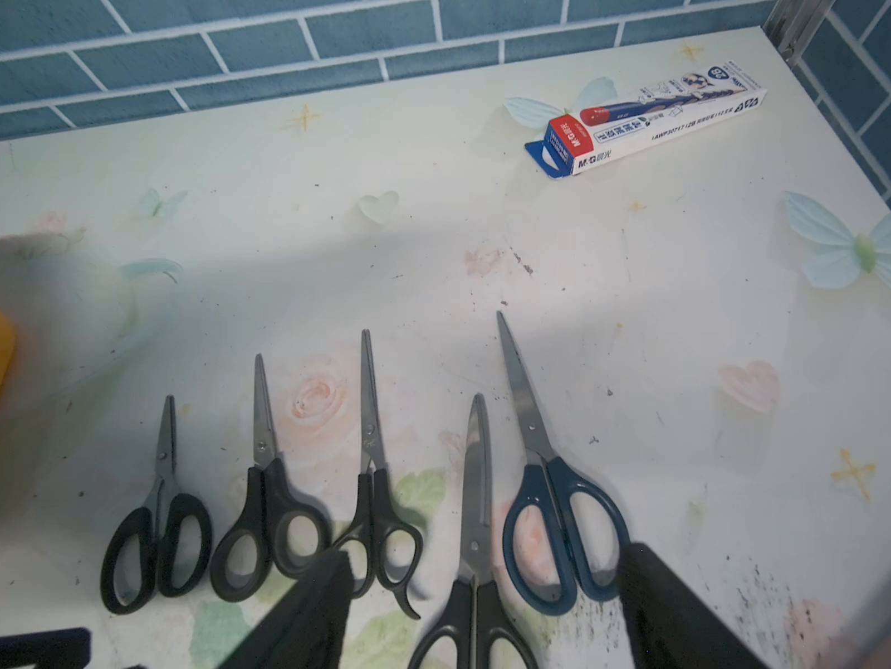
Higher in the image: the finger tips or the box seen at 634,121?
The box seen at 634,121
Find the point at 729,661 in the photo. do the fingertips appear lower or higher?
Higher
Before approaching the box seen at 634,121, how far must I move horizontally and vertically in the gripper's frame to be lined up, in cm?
Right: 13.6 cm / up: 10.3 cm
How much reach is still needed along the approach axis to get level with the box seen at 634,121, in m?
0.304 m
